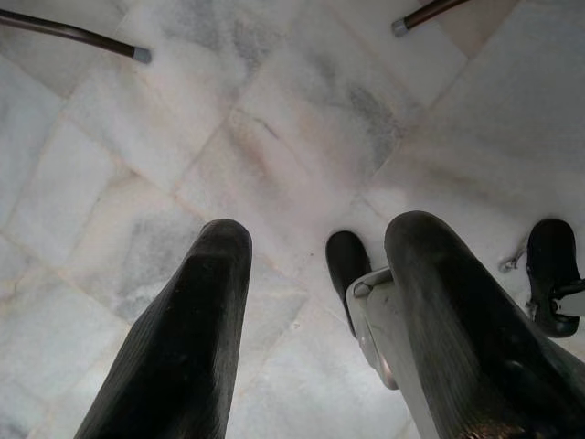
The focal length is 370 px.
Seen from the camera, the spot at pixel <240, 49> lies at a depth of 66.1 centimetres.
Seen from the camera, the spot at pixel <307, 417> lies at a depth of 66.1 centimetres.
Seen from the camera, the spot at pixel <152, 223> lies at a depth of 68.0 centimetres.
Seen from the camera, the spot at pixel <51, 120> lies at a depth of 69.6 centimetres.
Seen from the camera, the spot at pixel <29, 398> lies at a depth of 71.4 centimetres.
Seen from the camera, the spot at pixel <284, 252> lies at a depth of 65.9 centimetres.
Looking through the camera, the spot at pixel <103, 209> is about 68.9 centimetres away.
Straight-line distance, the spot at pixel <240, 49> to the spot at pixel <51, 120>: 38.2 centimetres.
